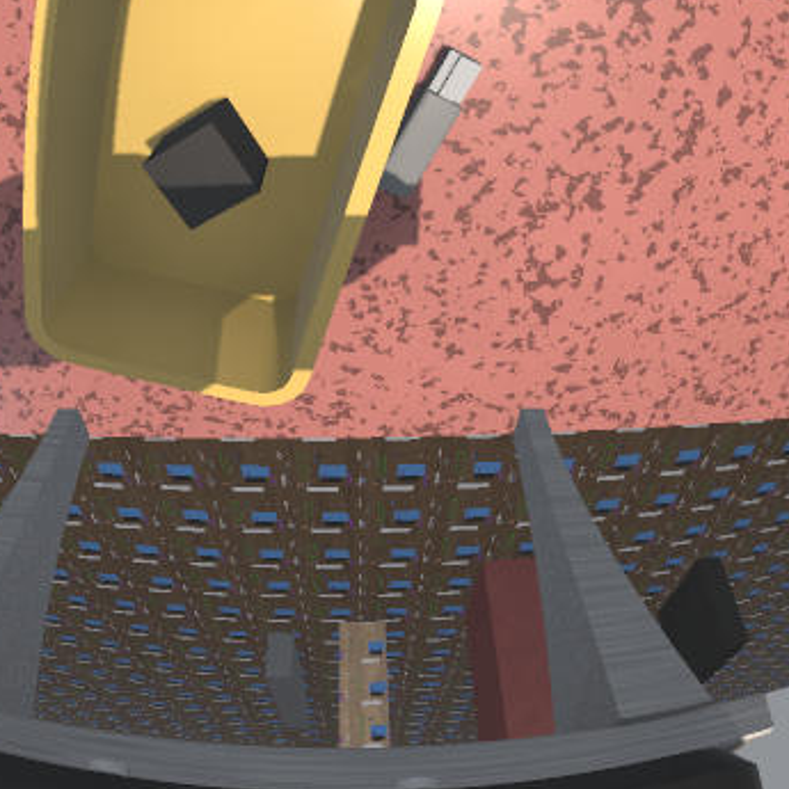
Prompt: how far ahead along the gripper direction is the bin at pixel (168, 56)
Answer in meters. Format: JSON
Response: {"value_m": 0.124}

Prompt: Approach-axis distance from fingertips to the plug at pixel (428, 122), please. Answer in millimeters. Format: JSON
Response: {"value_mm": 114}

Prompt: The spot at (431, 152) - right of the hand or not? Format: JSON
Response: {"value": true}

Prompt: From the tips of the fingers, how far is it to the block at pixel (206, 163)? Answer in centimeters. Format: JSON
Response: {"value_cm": 10.2}

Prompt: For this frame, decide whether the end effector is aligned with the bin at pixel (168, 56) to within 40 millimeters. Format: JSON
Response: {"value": false}

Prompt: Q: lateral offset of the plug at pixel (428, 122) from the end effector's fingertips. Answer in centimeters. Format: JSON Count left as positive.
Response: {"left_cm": -3.6}

